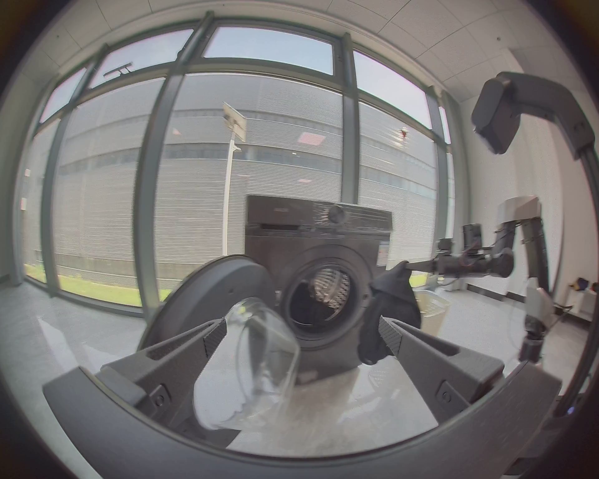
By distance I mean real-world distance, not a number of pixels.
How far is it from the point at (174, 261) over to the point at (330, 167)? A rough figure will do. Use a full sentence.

The distance from the point at (174, 261) to the point at (330, 167) is 137 cm.

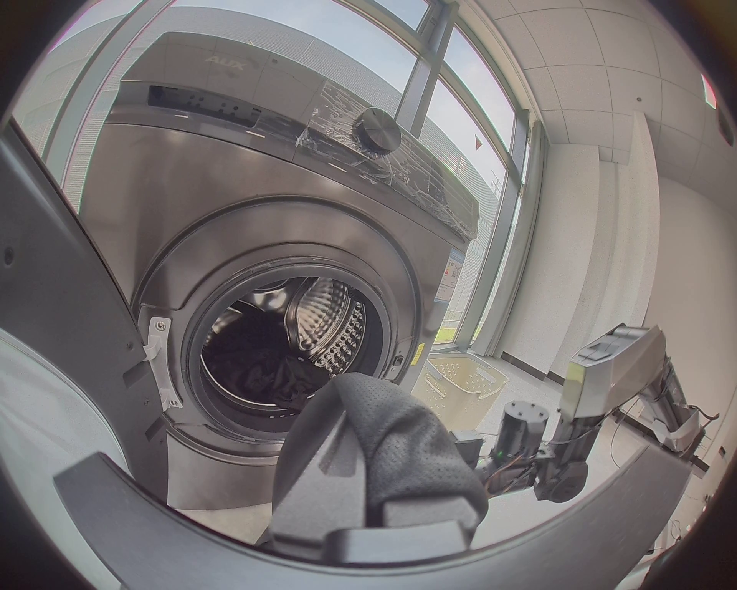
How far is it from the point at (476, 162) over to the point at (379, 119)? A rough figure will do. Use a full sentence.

The distance from the point at (476, 162) to the point at (379, 119) is 166 cm.

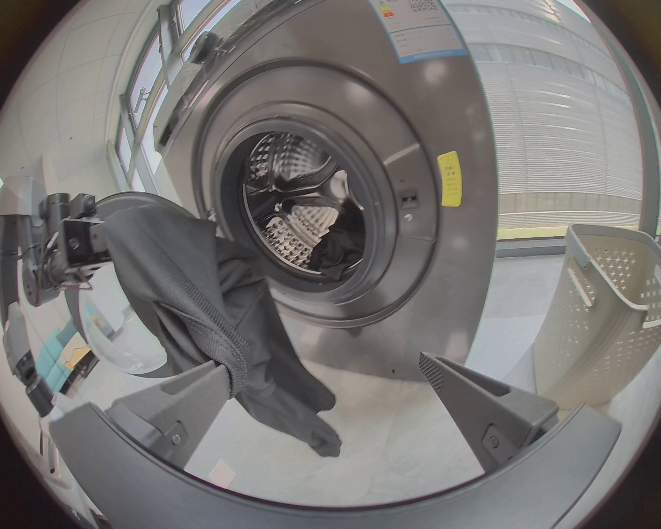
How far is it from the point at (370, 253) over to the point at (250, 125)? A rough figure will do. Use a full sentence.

The distance from the point at (370, 253) to the point at (250, 125) is 24 cm.

